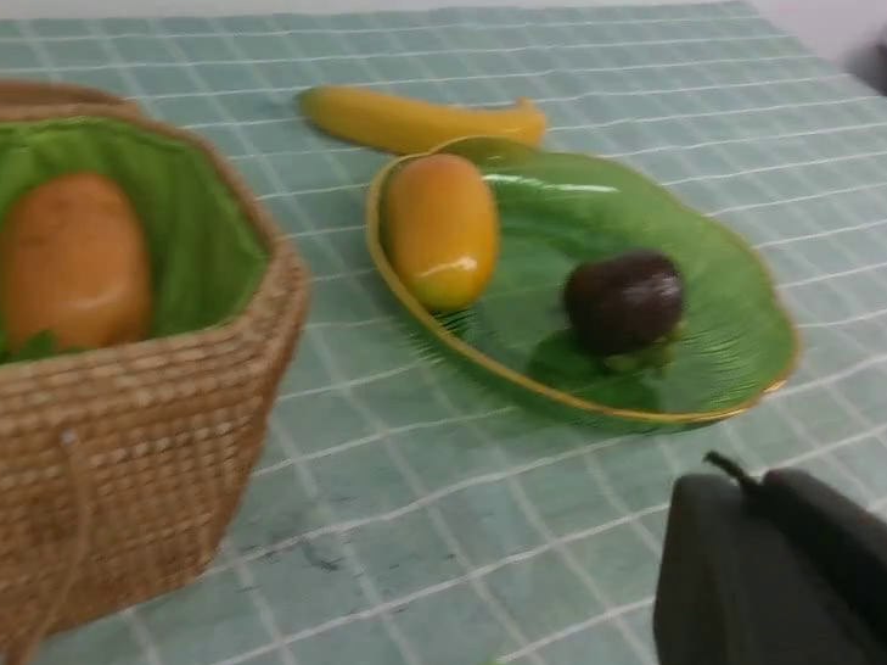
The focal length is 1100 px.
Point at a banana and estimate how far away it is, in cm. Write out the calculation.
Position in the image: (405, 126)
Edge pixels: (304, 115), (543, 132)
Apparent size = sqrt((543 - 304)^2 + (132 - 115)^2) = 240 px
Real size ≈ 16.5 cm
Depth = focal length * real size / apparent size = 1100 * 16.5 / 240 = 75.6 cm
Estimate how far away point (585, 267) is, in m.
0.586
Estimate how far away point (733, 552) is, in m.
0.098
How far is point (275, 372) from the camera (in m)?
0.388
